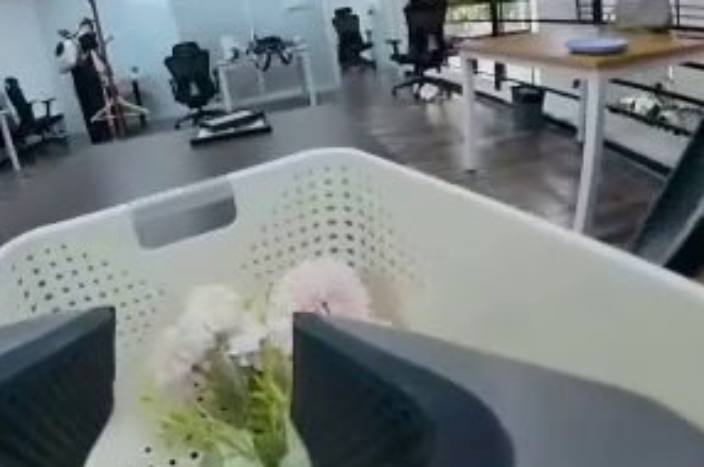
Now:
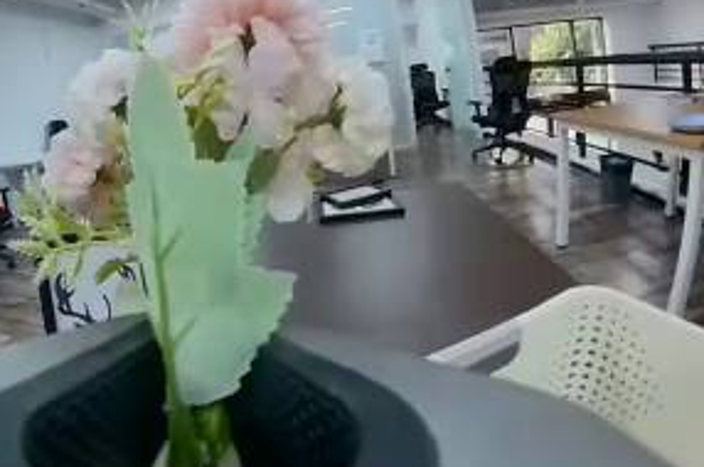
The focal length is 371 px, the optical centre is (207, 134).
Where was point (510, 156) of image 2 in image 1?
[429, 90]
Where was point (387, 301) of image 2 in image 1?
hidden
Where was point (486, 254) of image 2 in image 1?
hidden
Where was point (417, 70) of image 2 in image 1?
[341, 14]
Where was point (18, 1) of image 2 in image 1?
out of view
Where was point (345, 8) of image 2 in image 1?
out of view
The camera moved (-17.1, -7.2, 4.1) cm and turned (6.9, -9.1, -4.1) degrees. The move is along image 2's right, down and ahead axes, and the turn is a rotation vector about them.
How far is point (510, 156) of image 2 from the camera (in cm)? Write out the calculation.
Same point in image 1: (429, 90)
Lens distortion: too large to triangulate
Estimated depth ≈ 345.7 cm
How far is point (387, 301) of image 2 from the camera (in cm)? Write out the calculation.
Same point in image 1: hidden, so can't triangulate
Estimated depth ≈ 49.3 cm
